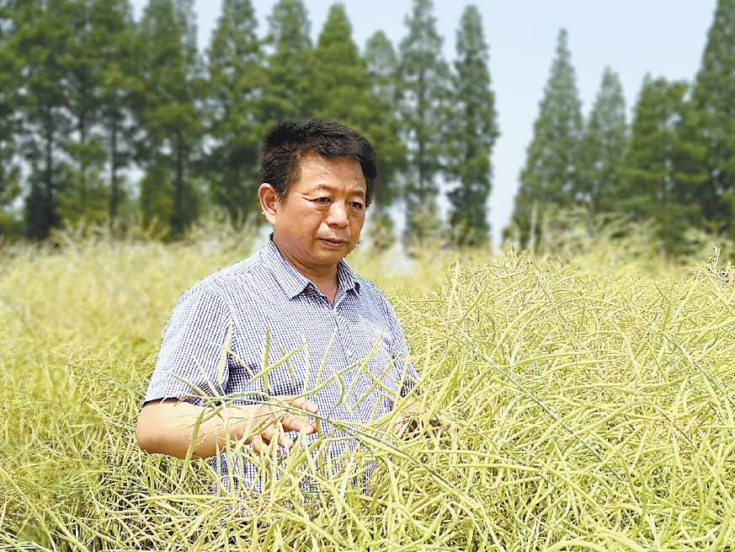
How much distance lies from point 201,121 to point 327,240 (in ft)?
51.2

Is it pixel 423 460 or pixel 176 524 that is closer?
pixel 423 460

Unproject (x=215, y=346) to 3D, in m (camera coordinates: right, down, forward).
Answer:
(-0.28, 0.13, 1.33)

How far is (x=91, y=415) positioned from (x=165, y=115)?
14.9 m

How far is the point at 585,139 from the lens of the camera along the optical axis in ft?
66.1

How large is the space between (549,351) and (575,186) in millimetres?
20008

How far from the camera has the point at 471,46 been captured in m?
18.9

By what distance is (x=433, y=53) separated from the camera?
18.5 metres

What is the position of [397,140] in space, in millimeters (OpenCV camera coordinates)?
(722, -3228, 17399)

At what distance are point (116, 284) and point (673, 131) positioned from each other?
16798mm

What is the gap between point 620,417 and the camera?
3.03ft

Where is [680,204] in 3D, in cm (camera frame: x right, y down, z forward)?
(753, -172, 1748)

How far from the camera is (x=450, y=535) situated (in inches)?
31.7

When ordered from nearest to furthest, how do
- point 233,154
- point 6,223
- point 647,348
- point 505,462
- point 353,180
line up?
point 505,462 < point 647,348 < point 353,180 < point 6,223 < point 233,154

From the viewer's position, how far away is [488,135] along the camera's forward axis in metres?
19.0

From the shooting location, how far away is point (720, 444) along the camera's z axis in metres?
0.80

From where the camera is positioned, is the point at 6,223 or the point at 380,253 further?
the point at 6,223

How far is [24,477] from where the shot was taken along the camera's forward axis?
1.45 metres

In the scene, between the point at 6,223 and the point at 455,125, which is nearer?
the point at 6,223

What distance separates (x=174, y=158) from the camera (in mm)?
16112

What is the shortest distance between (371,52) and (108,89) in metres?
6.98

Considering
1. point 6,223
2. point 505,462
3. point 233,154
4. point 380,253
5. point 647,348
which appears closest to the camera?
point 505,462

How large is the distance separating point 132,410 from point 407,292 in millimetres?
764
